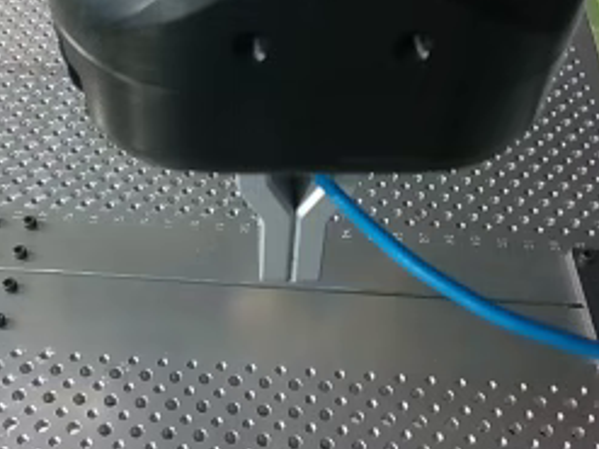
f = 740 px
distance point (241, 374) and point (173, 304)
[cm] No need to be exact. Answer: roughly 7 cm
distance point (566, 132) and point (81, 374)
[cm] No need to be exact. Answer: roughly 47 cm
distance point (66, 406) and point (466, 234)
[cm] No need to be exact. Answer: roughly 33 cm
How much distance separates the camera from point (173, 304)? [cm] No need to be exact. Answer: roughly 53 cm
